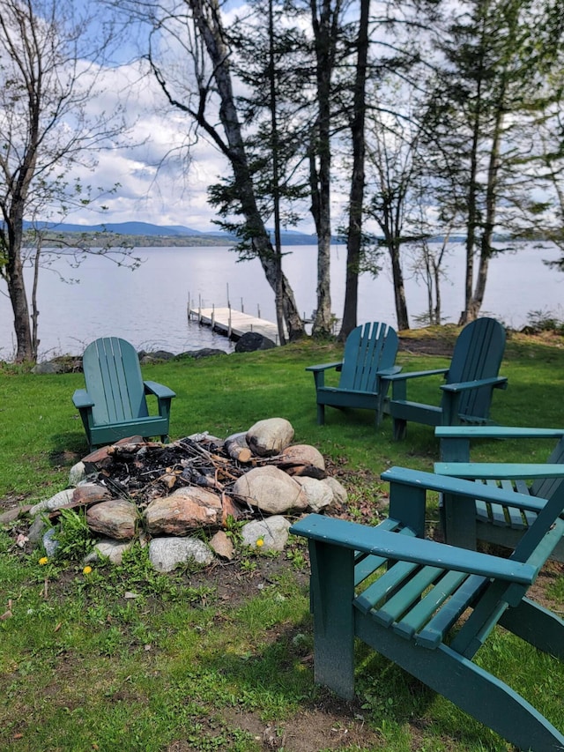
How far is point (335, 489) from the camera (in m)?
3.543
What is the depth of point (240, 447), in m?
3.830
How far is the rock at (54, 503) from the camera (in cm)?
330.5
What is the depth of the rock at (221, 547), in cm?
286.3
